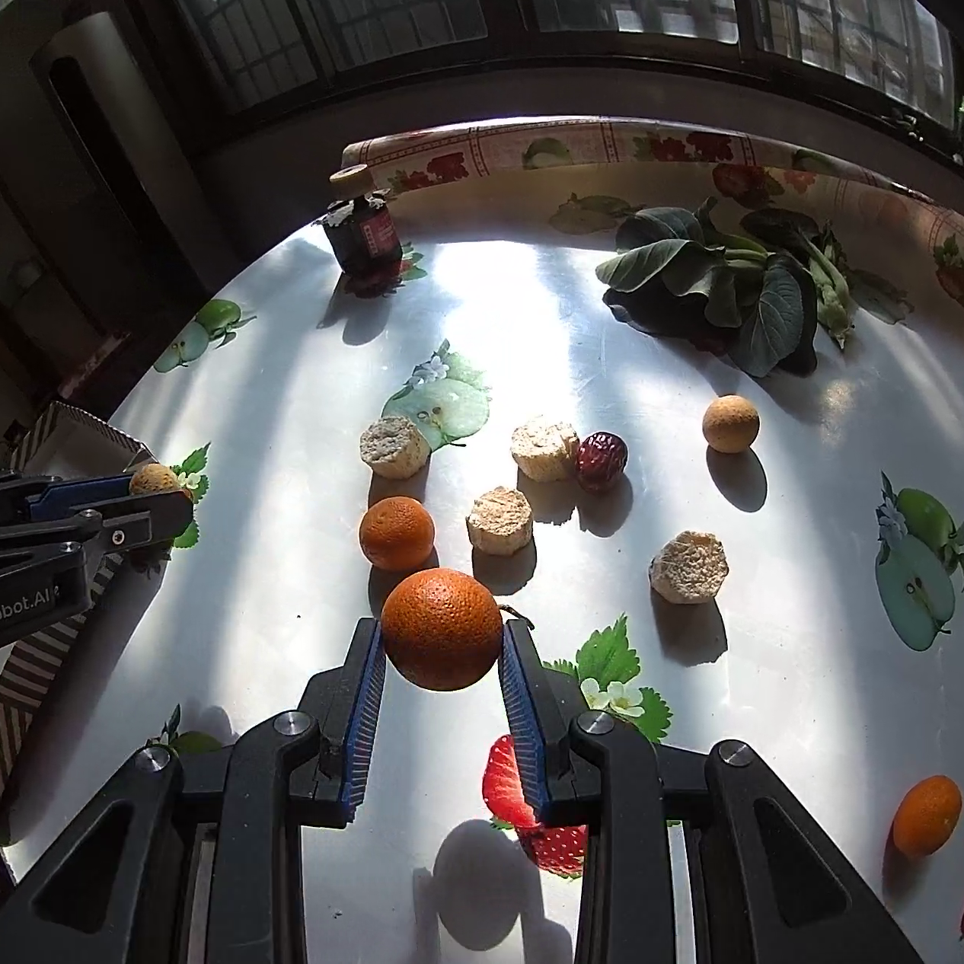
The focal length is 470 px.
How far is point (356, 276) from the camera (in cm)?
36.3
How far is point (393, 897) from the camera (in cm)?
12.9
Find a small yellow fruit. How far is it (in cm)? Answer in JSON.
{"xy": [731, 419], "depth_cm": 17.1}
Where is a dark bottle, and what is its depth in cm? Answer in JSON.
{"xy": [359, 226], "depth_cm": 32.3}
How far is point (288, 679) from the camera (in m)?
0.187
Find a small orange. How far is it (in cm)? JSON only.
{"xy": [397, 528], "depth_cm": 18.6}
